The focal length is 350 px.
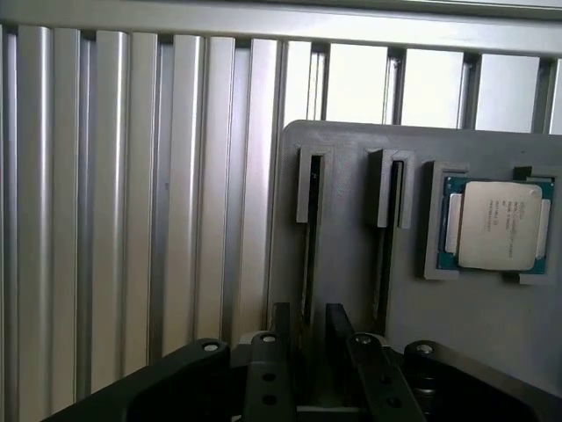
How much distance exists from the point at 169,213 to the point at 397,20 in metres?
0.156

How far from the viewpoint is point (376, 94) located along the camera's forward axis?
0.180 m

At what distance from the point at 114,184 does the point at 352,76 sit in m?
0.138

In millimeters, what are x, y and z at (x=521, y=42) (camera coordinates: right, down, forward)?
(126, -90, 178)

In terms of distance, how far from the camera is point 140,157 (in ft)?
0.602

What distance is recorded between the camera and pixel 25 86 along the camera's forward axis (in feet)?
0.594

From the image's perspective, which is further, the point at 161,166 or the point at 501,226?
the point at 161,166

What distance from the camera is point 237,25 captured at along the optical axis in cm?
17.8

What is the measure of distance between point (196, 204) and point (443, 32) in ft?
0.518

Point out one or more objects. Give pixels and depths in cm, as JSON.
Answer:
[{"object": "processor", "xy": [497, 225], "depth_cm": 16.3}, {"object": "holder", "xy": [492, 324], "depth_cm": 18.0}]

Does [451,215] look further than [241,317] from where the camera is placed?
No

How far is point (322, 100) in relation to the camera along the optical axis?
182 millimetres

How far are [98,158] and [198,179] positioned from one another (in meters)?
0.054

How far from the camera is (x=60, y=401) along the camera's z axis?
0.192 metres

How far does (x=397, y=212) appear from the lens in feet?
0.494

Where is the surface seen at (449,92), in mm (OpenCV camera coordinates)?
(89, -64, 180)

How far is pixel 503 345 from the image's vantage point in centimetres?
18.1
